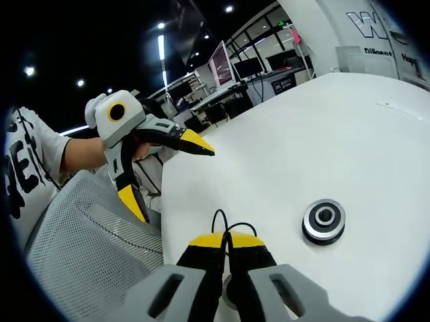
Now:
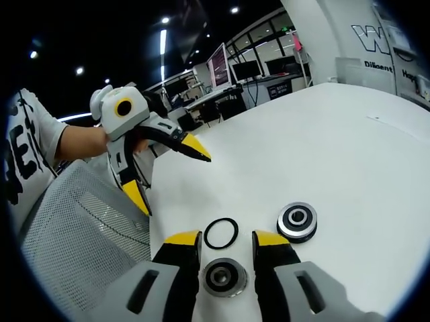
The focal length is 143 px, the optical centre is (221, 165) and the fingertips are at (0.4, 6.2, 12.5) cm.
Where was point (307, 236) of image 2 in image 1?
[335, 237]
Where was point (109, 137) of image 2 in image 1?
[106, 144]
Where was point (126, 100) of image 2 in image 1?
[118, 103]
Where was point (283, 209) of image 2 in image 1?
[309, 208]
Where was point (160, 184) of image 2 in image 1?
[168, 191]
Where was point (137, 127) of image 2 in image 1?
[134, 130]
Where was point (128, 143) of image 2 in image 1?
[126, 149]
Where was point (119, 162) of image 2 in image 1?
[115, 168]
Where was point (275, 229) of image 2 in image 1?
[300, 231]
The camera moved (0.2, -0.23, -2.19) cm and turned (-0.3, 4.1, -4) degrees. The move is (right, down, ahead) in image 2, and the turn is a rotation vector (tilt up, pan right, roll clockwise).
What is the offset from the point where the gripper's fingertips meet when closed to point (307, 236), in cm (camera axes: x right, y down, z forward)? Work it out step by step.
Match in image 1: (335, 237)
Lens distortion: too large to triangulate
Depth ≈ 10.7 cm
Right of the camera ≈ 8.3 cm
Down from the camera ≈ 6.9 cm
From the fingertips = (right, down, depth) − fingertips = (8.3, 6.9, 10.7) − (0.4, 6.2, 12.5) = (7.9, 0.7, -1.8) cm
Is that point where the fingertips would close? no
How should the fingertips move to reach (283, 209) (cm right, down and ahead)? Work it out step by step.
Match in image 1: (309, 208)
Lens distortion: too large to triangulate
Depth ≈ 13.8 cm
Right of the camera ≈ 6.7 cm
Down from the camera ≈ 4.8 cm
From the fingertips = (right, down, depth) − fingertips = (6.7, 4.8, 13.8) − (0.4, 6.2, 12.5) = (6.3, -1.4, 1.3) cm
Is that point where the fingertips would close? no
